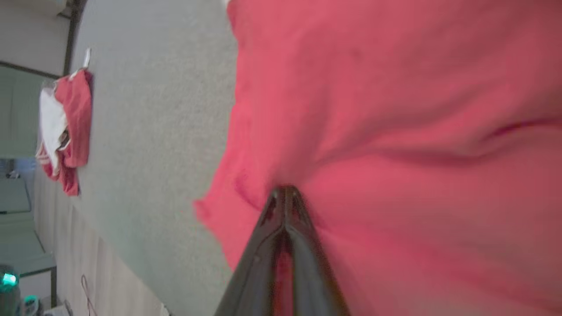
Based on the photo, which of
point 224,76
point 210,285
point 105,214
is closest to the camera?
point 224,76

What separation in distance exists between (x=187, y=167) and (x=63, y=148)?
0.36 metres

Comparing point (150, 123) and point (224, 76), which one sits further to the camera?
point (150, 123)

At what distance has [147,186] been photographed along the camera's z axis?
242 millimetres

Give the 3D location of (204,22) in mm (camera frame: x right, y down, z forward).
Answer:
(-67, -133, 185)

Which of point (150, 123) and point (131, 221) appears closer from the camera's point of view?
point (150, 123)

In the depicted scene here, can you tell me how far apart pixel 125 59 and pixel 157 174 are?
0.584 feet

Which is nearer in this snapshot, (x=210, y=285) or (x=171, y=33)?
(x=210, y=285)

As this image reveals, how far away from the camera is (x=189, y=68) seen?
19.4cm

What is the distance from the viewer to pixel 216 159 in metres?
0.17

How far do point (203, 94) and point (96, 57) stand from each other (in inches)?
13.07

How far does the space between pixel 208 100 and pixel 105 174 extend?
26.7 centimetres

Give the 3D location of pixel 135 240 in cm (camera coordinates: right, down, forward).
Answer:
(-19.2, 8.5, 28.0)

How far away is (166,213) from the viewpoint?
220 mm

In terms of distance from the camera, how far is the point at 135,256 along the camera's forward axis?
0.29 m

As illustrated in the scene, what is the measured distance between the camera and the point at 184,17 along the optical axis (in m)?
0.20

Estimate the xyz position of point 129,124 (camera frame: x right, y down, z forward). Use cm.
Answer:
(-19.1, -6.4, 26.8)

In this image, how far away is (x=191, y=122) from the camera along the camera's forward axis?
0.624 ft

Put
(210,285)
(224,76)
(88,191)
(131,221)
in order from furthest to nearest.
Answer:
(88,191), (131,221), (210,285), (224,76)

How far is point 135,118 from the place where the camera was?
0.844 feet

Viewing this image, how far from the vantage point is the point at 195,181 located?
189mm

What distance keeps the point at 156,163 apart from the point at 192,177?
0.214 feet
